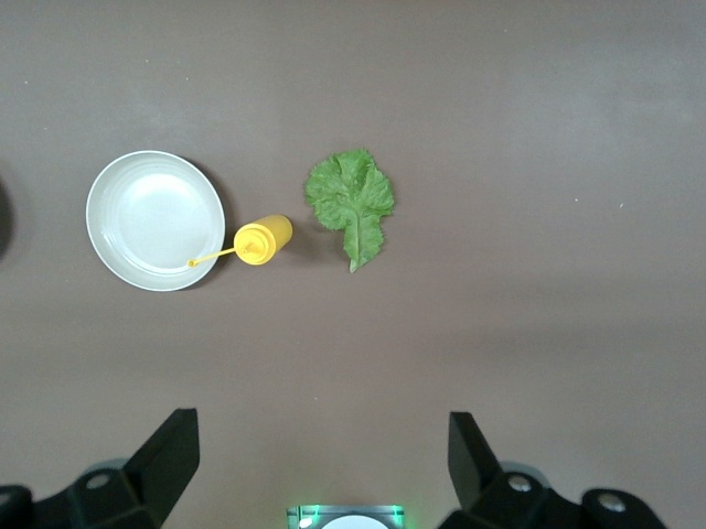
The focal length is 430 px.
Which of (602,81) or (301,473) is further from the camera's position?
(301,473)

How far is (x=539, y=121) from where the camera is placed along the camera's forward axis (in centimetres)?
58.5

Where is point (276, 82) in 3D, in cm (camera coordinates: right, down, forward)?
(-10.9, -25.3, 58.2)

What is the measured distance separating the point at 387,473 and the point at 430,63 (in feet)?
2.07

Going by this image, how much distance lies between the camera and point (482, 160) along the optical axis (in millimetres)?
597

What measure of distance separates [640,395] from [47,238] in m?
0.94

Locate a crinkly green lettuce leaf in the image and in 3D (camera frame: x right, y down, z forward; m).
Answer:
[352, 204], at (-0.005, -0.086, 0.595)

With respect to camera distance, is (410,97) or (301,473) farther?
(301,473)

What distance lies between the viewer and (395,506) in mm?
711

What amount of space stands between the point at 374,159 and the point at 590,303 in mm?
387

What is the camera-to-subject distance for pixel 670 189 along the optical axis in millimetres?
599

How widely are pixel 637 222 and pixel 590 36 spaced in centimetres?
26.3

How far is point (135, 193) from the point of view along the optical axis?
610mm

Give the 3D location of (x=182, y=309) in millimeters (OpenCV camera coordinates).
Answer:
(-265, 65, 650)

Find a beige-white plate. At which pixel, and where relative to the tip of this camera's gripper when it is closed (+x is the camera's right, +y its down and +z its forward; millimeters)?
[154,220], offset (-281, -126, 454)

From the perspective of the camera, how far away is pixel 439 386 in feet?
2.18

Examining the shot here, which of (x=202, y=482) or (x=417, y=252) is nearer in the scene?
(x=417, y=252)

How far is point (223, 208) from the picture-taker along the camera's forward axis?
2.029 ft

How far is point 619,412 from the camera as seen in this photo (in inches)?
26.32

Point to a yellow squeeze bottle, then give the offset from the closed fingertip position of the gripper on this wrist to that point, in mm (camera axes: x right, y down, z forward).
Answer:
(264, 239), offset (-91, -89, 310)
